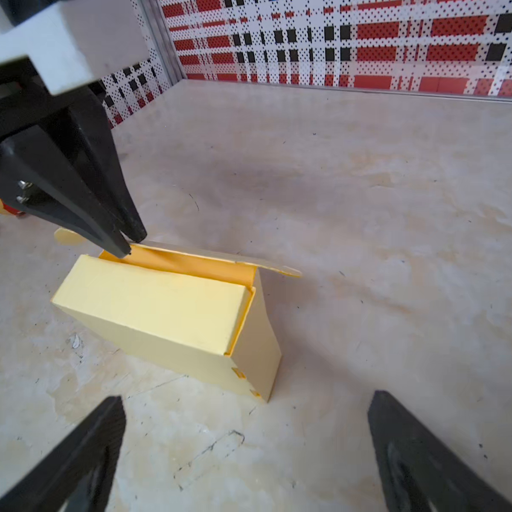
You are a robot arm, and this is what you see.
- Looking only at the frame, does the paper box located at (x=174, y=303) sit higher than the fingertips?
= yes
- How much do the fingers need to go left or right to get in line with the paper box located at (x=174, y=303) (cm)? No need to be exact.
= left: 4
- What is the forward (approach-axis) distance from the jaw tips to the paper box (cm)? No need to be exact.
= 8
